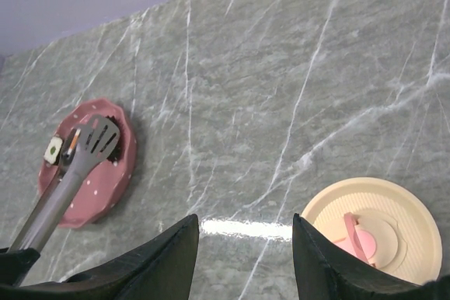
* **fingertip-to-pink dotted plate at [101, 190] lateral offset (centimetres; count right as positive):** -21.0
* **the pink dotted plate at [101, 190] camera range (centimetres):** 42.3
